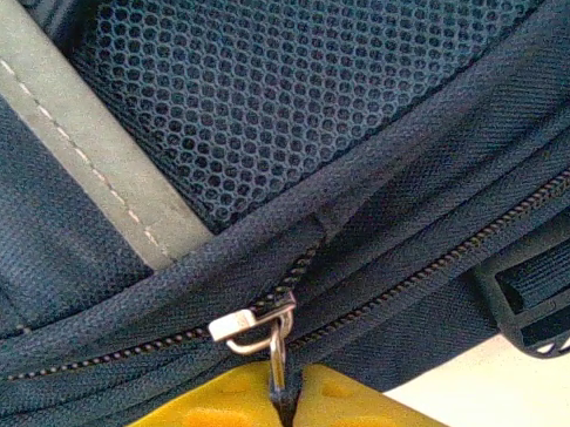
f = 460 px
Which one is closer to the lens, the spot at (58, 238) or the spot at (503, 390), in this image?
The spot at (58, 238)
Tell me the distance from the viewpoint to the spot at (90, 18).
Around 8.3 centimeters
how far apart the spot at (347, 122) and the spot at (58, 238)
Around 5.6 centimeters
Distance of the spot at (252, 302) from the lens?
Around 8.5 centimeters
